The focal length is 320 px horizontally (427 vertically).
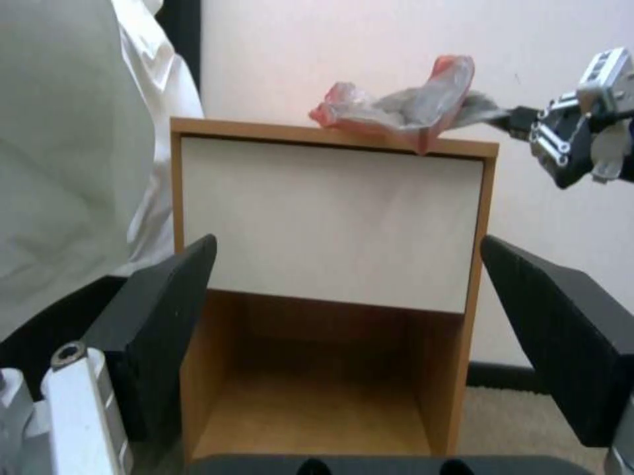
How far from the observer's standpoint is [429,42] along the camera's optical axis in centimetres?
65.6

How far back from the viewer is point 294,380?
25.56 inches

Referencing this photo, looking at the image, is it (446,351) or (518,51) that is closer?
(446,351)

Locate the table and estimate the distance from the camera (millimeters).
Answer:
[331, 217], 393 millimeters

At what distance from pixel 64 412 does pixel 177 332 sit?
0.035 meters

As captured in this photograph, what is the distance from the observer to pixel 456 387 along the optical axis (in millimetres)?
436

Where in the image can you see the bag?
(396, 106)

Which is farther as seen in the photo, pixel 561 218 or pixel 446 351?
pixel 561 218

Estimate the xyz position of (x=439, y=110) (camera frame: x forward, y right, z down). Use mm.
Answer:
(352, 134, -102)

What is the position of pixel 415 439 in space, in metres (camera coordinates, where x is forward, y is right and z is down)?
(0.540, 0.165, 0.259)

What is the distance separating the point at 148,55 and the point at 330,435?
0.523m

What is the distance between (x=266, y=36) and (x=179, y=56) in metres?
0.177

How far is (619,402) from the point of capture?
7.1 cm

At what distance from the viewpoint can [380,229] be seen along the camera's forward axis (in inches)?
15.41

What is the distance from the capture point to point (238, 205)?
39.9 centimetres

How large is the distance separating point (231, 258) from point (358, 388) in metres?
0.363

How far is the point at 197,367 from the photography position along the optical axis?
480mm

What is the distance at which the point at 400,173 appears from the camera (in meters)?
0.376

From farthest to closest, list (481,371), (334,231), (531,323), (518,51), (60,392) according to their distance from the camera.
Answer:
(481,371)
(518,51)
(334,231)
(531,323)
(60,392)
